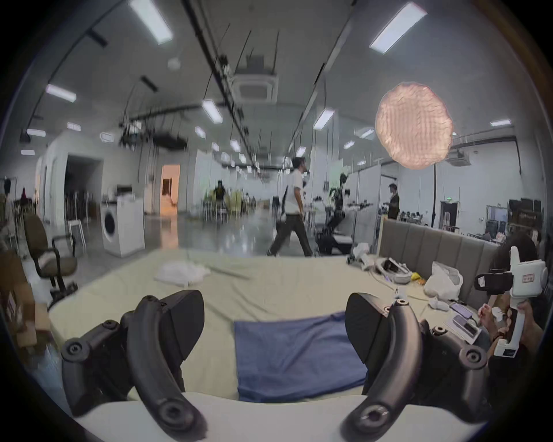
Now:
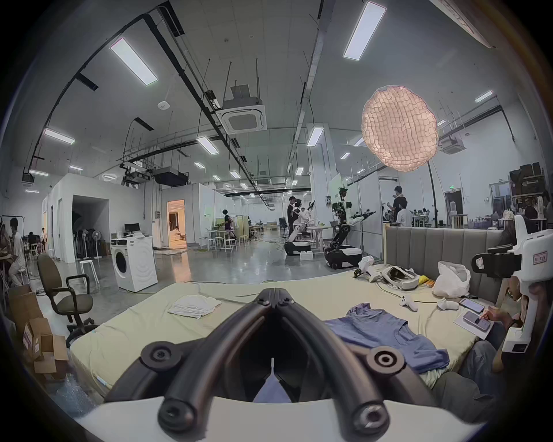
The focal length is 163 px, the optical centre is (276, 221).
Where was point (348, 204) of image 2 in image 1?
[347, 191]
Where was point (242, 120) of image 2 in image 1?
[253, 90]
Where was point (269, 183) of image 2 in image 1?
[268, 159]
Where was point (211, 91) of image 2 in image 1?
[225, 56]
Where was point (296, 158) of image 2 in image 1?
[300, 138]
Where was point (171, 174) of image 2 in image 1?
[170, 137]
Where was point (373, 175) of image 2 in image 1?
[375, 168]
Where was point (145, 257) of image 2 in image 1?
[134, 221]
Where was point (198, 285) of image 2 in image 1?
[187, 252]
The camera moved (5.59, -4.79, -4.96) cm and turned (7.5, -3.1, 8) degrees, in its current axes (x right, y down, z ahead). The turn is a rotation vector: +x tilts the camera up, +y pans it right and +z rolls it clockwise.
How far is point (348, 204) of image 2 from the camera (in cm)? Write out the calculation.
Match in image 1: (347, 191)
Lens distortion: small
Without the rotation = (347, 191) rotated by (-7.5, 3.1, -8) degrees = (353, 202)
Shift in x = 353 - 348 = 5 px, too small to triangulate
Depth by eye ≈ 275.6 cm
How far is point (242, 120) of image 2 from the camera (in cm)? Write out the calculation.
Match in image 1: (253, 90)
Lens distortion: too large to triangulate
Depth by eye ≈ 315.8 cm
